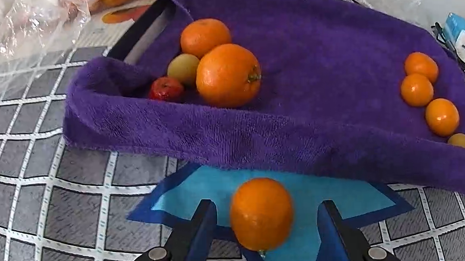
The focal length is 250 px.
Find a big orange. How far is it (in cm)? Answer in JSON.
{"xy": [261, 205], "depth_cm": 10.7}
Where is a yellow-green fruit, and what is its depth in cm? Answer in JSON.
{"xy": [182, 67], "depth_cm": 16.0}
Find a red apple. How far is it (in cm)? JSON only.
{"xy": [164, 89], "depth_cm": 14.6}
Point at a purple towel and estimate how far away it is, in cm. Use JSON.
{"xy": [328, 111], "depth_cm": 17.9}
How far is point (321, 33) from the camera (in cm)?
25.0
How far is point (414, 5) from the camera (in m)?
0.317
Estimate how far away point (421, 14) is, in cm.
32.5
